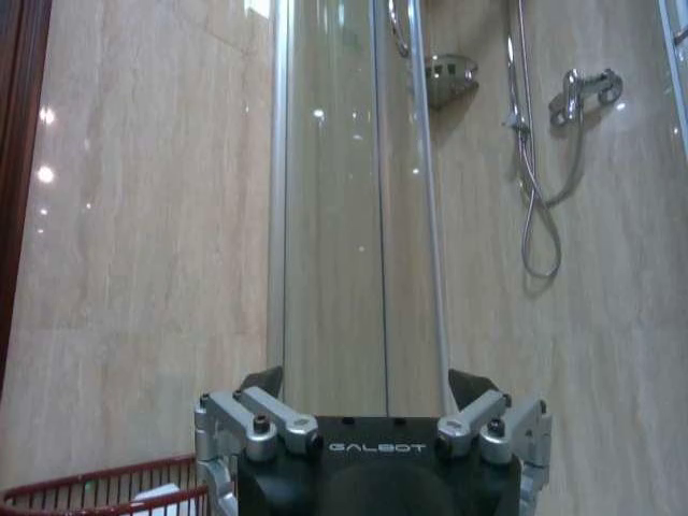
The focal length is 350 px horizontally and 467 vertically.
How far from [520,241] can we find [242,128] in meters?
1.047

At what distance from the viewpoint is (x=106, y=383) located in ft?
2.317

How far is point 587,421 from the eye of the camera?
43.55 inches

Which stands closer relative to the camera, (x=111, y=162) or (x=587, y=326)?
(x=111, y=162)

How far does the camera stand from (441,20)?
1.782 meters

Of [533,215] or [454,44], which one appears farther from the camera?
[454,44]

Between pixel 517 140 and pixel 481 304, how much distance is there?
0.516 metres

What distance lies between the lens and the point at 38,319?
2.139 feet

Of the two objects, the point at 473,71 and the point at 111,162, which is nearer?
the point at 111,162

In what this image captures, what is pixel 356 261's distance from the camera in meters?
0.770

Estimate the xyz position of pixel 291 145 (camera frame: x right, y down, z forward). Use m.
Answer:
(-0.176, -0.259, 1.047)

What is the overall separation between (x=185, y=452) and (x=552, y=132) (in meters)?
1.427

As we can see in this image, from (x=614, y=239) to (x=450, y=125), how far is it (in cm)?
77.2

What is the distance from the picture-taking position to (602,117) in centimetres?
120.3

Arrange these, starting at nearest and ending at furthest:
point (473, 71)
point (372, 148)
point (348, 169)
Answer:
1. point (372, 148)
2. point (348, 169)
3. point (473, 71)

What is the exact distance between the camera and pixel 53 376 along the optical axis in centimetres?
65.4

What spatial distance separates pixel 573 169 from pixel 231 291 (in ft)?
3.918

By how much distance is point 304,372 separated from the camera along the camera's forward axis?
86.9 cm

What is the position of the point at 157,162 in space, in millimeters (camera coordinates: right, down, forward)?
(-460, -176, 829)

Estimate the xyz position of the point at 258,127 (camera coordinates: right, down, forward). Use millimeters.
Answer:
(-271, -296, 1030)

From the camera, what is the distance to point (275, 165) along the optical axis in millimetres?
1033

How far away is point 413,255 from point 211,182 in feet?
1.826

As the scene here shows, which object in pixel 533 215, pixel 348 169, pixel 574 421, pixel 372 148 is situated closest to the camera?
pixel 372 148
